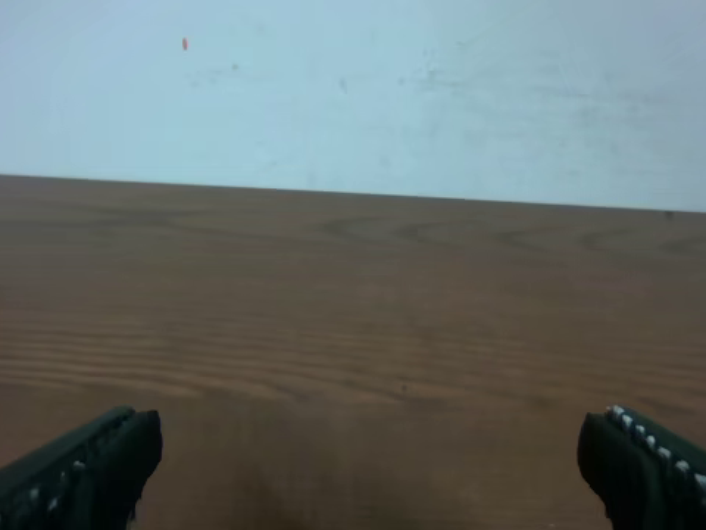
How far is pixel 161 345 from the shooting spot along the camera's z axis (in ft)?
1.171

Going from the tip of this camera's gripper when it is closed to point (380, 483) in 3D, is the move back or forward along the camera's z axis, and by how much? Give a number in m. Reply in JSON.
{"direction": "forward", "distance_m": 0.173}

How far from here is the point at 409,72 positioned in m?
0.542

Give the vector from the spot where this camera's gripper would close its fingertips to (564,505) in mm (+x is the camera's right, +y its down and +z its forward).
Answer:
(114, 100, 163)

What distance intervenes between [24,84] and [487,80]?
52.6 centimetres

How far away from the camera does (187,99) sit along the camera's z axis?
55.8 centimetres

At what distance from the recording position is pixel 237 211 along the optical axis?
0.551 metres

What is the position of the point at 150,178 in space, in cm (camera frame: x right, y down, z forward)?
(-25.2, -10.7, 60.7)

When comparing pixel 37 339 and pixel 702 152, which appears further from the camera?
pixel 702 152

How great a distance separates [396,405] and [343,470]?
0.060 metres

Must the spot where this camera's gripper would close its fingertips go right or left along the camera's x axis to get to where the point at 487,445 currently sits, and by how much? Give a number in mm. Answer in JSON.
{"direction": "right", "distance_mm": 80}

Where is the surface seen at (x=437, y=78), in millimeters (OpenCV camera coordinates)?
(98, -214, 546)

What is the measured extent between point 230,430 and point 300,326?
107 mm

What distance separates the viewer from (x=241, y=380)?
1.082ft

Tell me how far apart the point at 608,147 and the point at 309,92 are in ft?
1.231

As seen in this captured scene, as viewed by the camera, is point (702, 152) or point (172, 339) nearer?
point (172, 339)

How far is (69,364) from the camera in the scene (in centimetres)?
33.7

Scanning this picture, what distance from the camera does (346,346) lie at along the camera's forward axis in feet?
1.189

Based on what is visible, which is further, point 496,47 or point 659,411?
point 496,47

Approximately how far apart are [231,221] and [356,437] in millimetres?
312

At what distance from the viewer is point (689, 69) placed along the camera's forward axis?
538 mm

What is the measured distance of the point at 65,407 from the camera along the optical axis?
1.002 feet

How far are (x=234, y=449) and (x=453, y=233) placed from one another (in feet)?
1.107

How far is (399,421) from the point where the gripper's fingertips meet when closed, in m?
0.221

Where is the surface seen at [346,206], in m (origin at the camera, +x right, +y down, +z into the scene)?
(-0.007, -0.069, 0.572)

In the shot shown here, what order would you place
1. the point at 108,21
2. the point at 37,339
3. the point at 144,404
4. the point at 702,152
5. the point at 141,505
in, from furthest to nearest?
1. the point at 702,152
2. the point at 108,21
3. the point at 37,339
4. the point at 144,404
5. the point at 141,505

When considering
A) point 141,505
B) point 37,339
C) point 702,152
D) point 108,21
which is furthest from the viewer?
point 702,152
